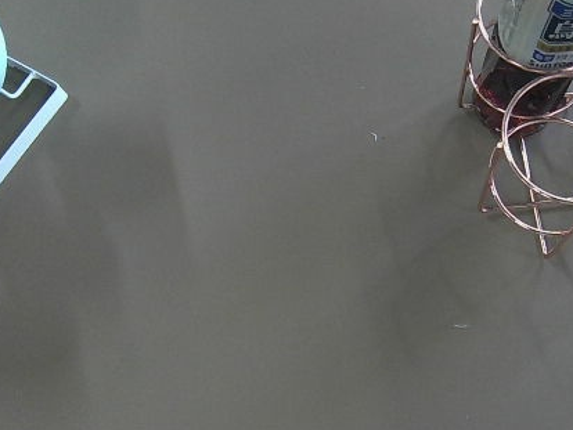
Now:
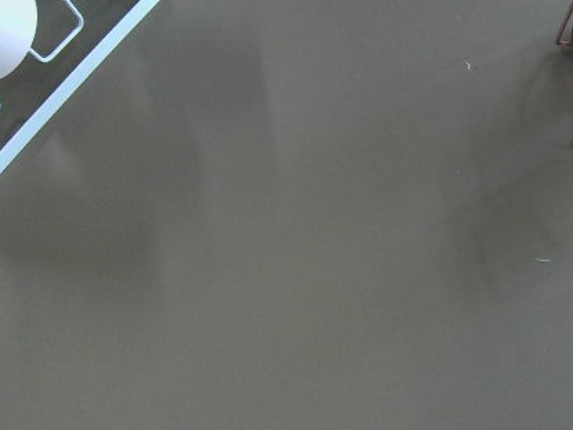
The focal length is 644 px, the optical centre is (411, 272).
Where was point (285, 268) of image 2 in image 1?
[206, 359]
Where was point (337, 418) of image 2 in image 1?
out of view
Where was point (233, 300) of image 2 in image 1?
[156, 397]
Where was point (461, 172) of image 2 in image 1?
[374, 244]
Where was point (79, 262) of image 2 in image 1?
[3, 372]
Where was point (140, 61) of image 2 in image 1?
[50, 163]
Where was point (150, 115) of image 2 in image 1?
[63, 217]
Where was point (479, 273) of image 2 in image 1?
[398, 345]
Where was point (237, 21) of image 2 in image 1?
[144, 113]
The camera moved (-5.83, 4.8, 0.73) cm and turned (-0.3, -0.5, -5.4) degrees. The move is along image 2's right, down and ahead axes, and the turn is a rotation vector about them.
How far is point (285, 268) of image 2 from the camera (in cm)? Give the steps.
Same point in image 1: (206, 359)
Lens distortion: small
Without the rotation = (206, 359) rotated by (0.3, 0.5, 5.4) degrees = (205, 336)
Parallax in x = 205 - 285 = -80 px
Pixels from centre = 205 - 411 = -206 px
Depth = (focal length * move right - pixels from centre * move ahead) / parallax = (644 * (-5.83) - (-206) * 0.73) / (-80) = (-3754.52 - (-150.38)) / (-80) = -3604.14 / (-80) = 45.1 cm
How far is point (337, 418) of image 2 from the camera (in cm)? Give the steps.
Same point in image 1: out of view, so can't triangulate
Depth by eye ≈ 42.4 cm
